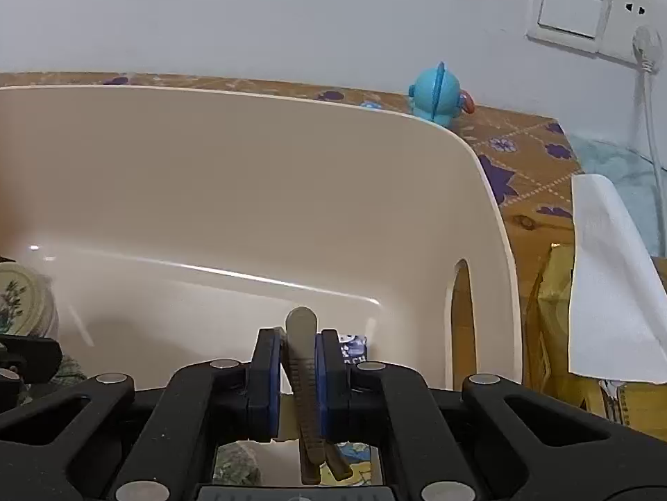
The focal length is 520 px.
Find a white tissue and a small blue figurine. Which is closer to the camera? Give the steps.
White tissue: pixel (616, 291), depth ≈ 22.5 cm
Small blue figurine: pixel (436, 92), depth ≈ 44.3 cm
Comparison: 22.5 < 44.3
Answer: white tissue
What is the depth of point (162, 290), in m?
0.30
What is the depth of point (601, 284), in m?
0.23
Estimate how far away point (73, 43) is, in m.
0.58
